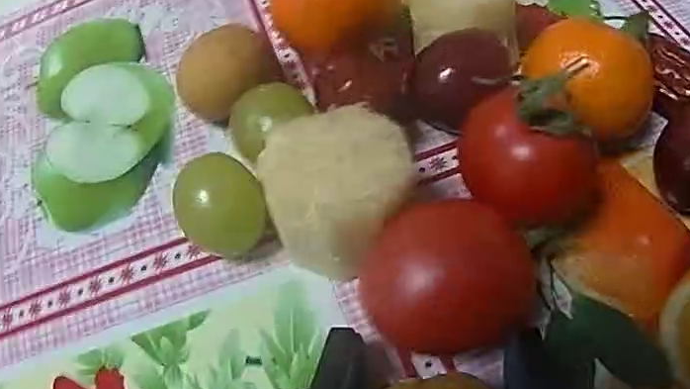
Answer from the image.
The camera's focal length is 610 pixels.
Suppose the red date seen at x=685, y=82 and the tomato seen at x=449, y=274 swapped spots. In the image, which side of the tomato seen at x=449, y=274 would the red date then be on: left or right? Answer in JSON. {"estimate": "left"}
Suppose the image is rotated so its left edge becomes the top edge. Would the tomato seen at x=449, y=274 be below or above the red date? Answer in JSON. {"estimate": "above"}
